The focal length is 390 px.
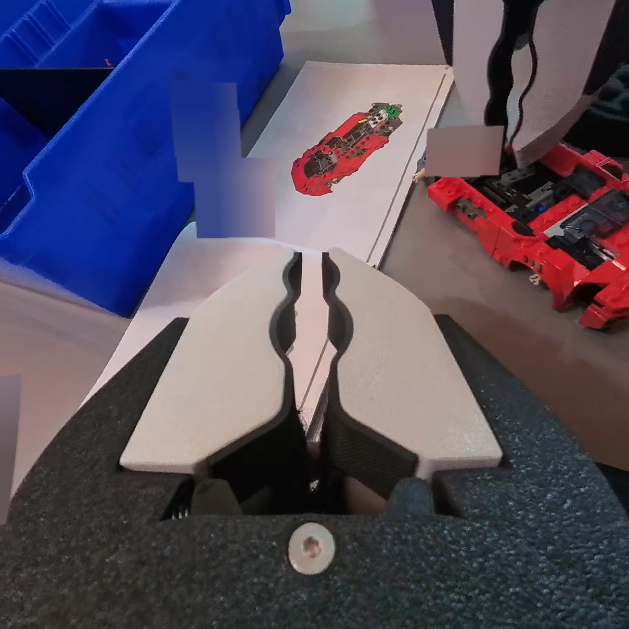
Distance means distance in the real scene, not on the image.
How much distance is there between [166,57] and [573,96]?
20.3 centimetres

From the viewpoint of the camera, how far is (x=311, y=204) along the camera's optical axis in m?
0.25

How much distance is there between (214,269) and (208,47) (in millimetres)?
142

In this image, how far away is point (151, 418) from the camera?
73 mm

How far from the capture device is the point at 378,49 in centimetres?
30.2

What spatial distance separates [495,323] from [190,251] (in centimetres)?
17.9

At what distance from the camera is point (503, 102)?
186 mm

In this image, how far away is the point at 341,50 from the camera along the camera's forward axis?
31.4 centimetres

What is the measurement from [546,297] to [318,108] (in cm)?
21.2

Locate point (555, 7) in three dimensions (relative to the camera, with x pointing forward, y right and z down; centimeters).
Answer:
(13.6, 9.0, -11.6)

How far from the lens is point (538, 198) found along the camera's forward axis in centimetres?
19.4

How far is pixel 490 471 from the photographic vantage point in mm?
65

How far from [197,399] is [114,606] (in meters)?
0.03

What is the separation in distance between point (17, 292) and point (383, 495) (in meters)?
0.30

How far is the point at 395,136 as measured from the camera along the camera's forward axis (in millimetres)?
254

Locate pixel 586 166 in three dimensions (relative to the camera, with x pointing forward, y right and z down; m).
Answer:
(0.184, 0.133, -0.073)

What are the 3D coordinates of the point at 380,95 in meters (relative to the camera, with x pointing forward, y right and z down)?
(0.277, 0.049, -0.166)

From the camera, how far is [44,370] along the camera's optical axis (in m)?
0.24
